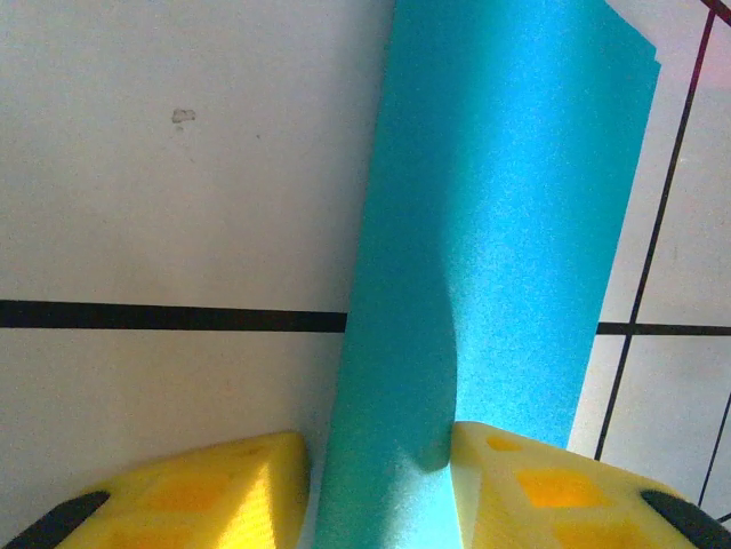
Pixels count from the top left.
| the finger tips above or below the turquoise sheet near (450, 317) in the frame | below |
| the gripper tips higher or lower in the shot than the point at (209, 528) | higher |
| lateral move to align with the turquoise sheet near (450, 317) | right by 16 mm |
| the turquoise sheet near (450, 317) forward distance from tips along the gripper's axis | 7 mm |
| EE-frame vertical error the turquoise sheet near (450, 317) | up by 26 mm |
